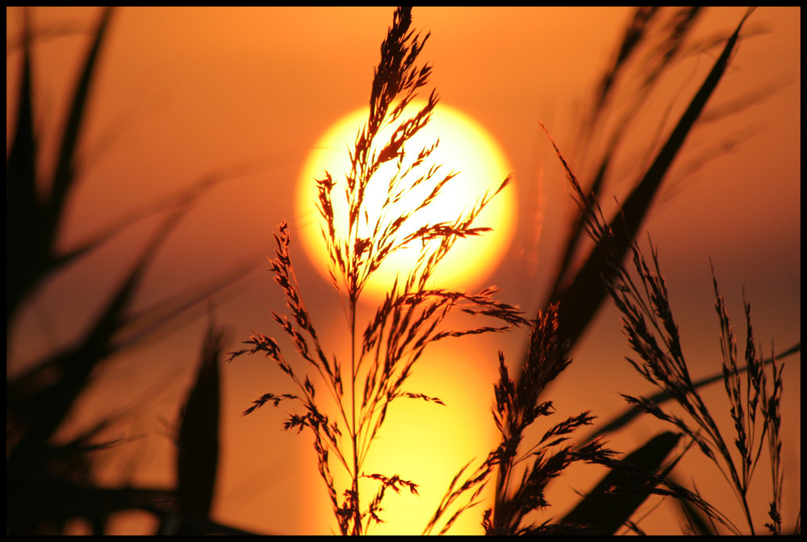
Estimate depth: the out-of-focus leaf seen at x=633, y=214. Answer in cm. approximately 47.3cm
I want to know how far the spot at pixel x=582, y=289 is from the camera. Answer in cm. approximately 46.6cm
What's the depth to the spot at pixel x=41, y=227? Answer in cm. approximately 48.1cm
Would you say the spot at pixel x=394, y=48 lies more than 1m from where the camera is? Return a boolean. false
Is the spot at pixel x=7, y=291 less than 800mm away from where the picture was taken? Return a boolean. true
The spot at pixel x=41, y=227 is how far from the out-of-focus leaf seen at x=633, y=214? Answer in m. approximately 0.306m
